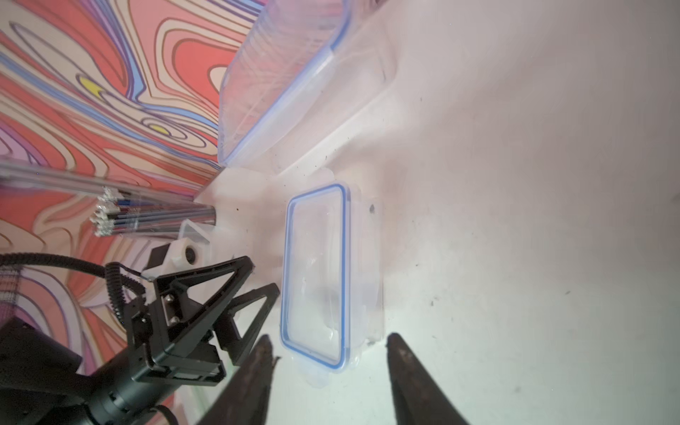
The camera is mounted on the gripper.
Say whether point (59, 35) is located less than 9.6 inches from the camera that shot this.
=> Nope
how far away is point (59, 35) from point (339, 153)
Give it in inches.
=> 15.4 inches
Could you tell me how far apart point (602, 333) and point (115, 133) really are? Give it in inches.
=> 27.1 inches
